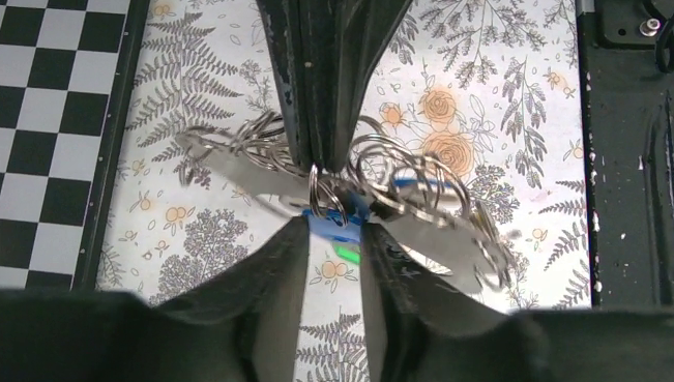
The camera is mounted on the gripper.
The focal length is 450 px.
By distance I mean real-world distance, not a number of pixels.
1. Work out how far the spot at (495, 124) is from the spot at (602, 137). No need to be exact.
84 mm.
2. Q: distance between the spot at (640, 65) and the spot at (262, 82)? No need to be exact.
310 mm.
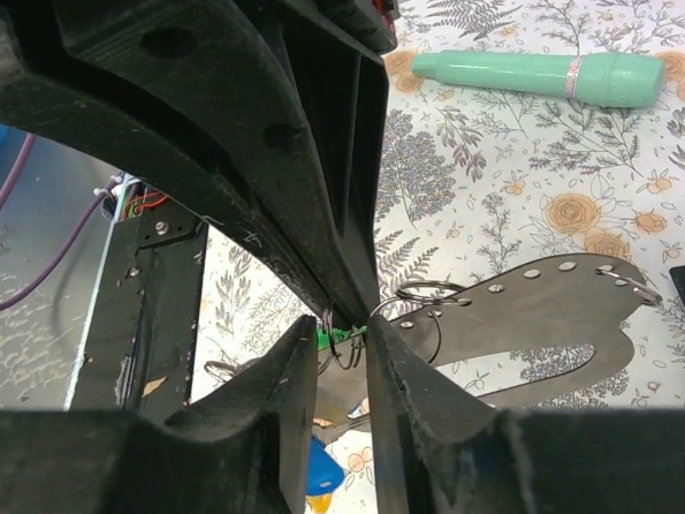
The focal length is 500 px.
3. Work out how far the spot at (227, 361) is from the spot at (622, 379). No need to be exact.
299 mm.
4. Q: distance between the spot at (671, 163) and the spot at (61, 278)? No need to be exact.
602 mm.
